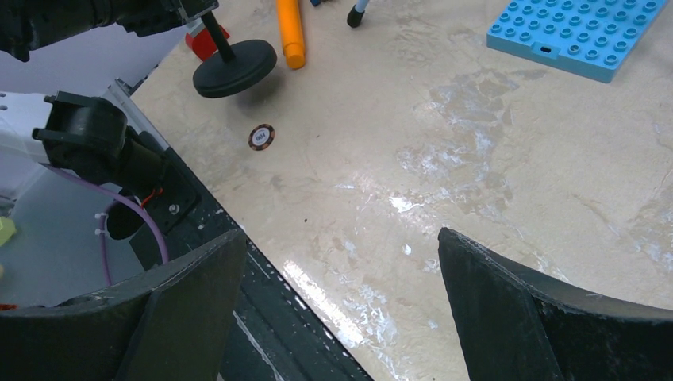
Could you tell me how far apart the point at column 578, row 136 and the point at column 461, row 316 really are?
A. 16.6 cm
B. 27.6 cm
B
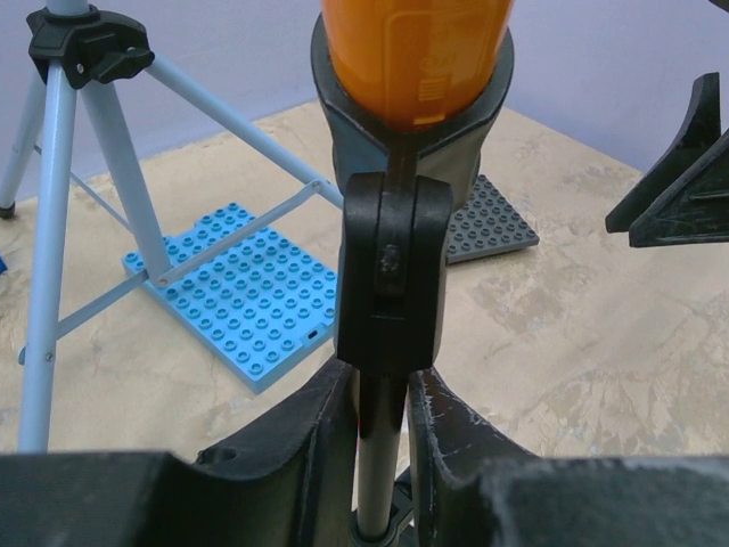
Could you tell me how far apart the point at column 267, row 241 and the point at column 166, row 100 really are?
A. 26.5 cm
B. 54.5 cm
A
